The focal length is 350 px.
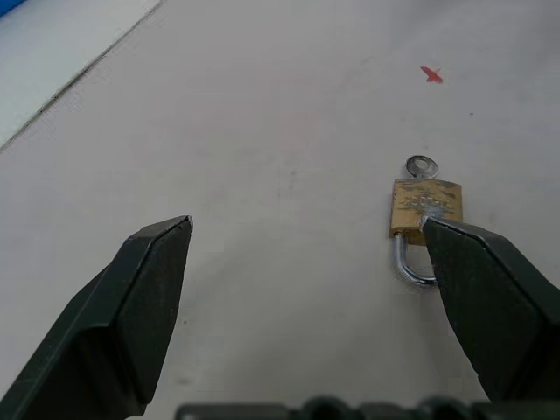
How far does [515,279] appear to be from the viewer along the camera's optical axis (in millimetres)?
65

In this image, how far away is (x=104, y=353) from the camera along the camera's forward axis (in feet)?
0.194

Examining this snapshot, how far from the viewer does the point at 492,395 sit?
7.0 centimetres

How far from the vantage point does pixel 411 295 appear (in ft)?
0.352

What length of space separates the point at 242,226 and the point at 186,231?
0.038 metres

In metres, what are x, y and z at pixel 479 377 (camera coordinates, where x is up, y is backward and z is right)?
(-0.036, -0.074, 0.044)

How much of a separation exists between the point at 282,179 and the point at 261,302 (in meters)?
0.053

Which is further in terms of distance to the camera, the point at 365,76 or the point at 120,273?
the point at 365,76

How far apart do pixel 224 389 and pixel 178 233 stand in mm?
47

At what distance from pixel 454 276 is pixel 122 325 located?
0.074m

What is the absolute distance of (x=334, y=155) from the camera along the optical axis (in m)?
0.148

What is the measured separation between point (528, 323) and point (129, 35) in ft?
0.915

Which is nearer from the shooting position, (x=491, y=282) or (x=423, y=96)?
(x=491, y=282)

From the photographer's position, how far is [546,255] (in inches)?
4.29

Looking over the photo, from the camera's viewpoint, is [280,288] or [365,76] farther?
[365,76]

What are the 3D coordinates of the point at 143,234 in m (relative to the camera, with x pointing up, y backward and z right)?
(-0.005, -0.079, -0.031)

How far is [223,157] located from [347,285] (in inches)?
3.18

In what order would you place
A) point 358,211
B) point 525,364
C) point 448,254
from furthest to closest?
point 358,211
point 448,254
point 525,364

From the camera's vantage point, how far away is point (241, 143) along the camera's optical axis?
0.161m

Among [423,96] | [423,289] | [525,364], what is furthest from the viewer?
[423,96]

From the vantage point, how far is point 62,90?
0.711 ft

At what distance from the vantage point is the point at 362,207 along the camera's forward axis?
0.131 m

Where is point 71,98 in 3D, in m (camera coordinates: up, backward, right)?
(0.070, -0.210, -0.128)
